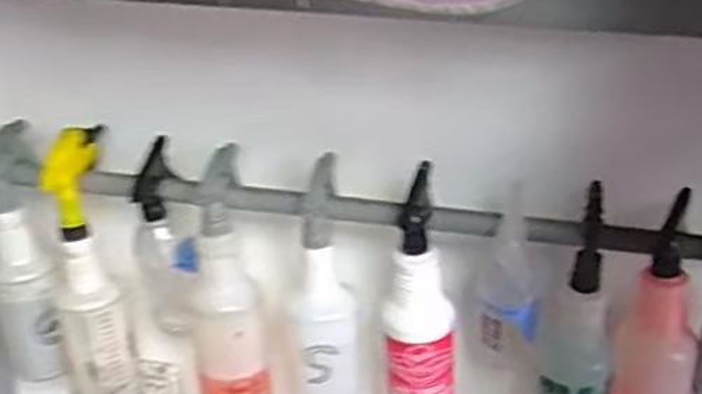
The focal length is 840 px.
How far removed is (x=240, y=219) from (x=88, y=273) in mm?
183

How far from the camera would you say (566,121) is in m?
0.934

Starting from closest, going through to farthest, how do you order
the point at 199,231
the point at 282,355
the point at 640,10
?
the point at 640,10
the point at 199,231
the point at 282,355

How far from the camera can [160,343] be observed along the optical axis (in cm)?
114.6

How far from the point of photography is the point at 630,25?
82.9 centimetres

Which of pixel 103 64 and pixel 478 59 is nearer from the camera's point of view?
pixel 478 59

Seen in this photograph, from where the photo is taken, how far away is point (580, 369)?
0.855m

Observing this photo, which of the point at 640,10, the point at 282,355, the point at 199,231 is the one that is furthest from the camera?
the point at 282,355

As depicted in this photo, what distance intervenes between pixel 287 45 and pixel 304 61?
29mm

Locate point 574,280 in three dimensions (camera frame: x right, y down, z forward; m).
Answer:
(0.231, 0.086, 0.840)

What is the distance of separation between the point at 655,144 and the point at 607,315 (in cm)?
18.5

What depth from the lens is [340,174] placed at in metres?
1.138

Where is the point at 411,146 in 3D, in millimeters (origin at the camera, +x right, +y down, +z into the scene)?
(80, -64, 1081)

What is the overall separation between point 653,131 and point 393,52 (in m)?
0.349

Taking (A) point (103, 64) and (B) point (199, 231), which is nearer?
(B) point (199, 231)

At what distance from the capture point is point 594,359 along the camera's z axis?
850 mm

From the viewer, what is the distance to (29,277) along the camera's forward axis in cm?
102.3

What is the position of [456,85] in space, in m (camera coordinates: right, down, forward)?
(0.129, -0.134, 1.018)

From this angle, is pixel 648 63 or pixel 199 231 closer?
pixel 648 63

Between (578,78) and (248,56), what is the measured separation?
43.2cm

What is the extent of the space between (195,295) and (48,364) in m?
0.230

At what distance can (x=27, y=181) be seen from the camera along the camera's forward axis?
3.240 feet

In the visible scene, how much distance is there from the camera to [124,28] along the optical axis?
43.36 inches
